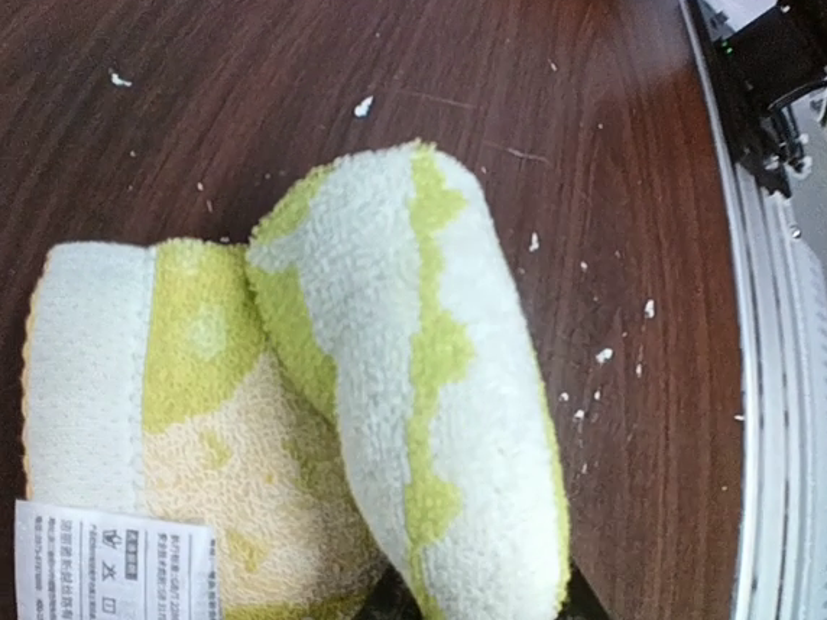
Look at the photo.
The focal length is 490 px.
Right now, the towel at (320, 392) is 2 inches from the gripper tips.
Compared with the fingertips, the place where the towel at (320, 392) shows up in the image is higher.
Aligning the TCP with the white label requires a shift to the left.
